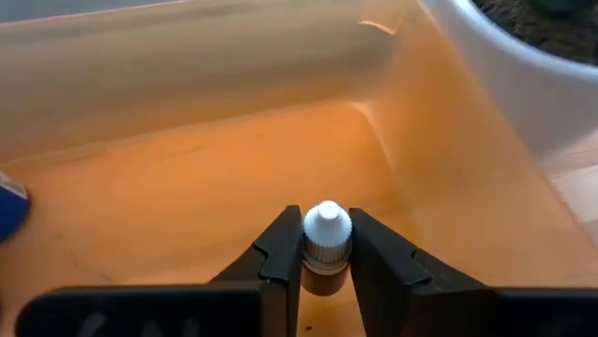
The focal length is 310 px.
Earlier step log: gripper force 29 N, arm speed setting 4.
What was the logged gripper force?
29 N
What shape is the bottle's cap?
Round, tapering to a tip
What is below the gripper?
Below the gripper is the smooth floor of an orange bin.
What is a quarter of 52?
A quarter of 52 is 13.
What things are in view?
A small white-capped bottle, black gripper fingers, an orange bin, part of a blue object and part of a white pot holding something dark.
Estimate how far the orange bin near (185, 159) lies from point (327, 152) in the physical scene.
about 0.073 metres
